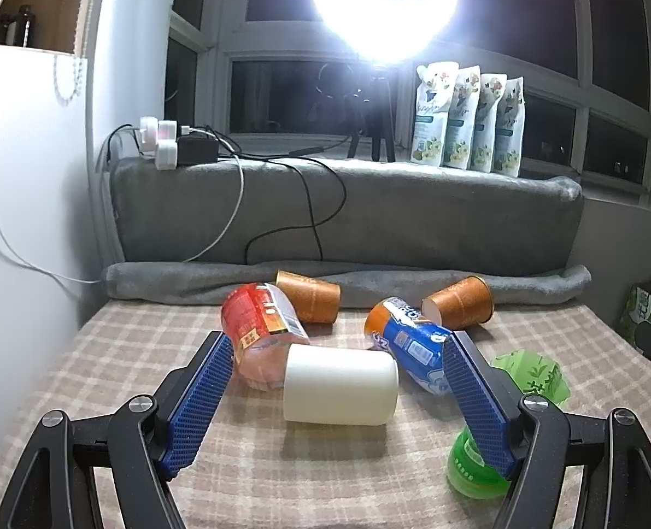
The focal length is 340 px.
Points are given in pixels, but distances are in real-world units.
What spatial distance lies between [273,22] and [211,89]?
32.3 centimetres

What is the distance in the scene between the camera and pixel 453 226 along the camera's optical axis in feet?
1.595

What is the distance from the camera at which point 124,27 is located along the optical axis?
0.418 meters

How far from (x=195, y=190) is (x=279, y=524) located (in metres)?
0.423

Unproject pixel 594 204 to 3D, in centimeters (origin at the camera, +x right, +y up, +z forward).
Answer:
(50.5, 10.6, 47.7)

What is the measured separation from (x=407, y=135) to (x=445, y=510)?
1.176 meters

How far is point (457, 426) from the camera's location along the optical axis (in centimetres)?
27.7

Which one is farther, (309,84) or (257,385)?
(309,84)

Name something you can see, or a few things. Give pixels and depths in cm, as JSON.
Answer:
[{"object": "green bottle", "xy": [473, 470], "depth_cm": 19.0}, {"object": "red-labelled bottle", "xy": [261, 326], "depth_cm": 30.5}, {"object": "blue-labelled bottle", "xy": [414, 348], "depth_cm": 32.0}, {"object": "white cup", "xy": [340, 392], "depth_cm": 25.8}, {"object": "cushioned ledge", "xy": [345, 217], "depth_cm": 47.5}]

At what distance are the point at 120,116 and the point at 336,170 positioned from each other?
1.383ft

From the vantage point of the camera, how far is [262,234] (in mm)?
482

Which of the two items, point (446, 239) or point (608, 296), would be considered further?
point (608, 296)

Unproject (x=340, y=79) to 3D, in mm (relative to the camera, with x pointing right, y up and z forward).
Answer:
(49, 664, 1081)

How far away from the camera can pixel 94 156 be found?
17.07 inches

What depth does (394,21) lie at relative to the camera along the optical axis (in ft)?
1.459

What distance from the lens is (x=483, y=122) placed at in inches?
23.13

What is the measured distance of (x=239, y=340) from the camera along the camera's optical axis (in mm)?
306

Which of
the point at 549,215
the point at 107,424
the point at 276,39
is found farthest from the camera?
the point at 276,39
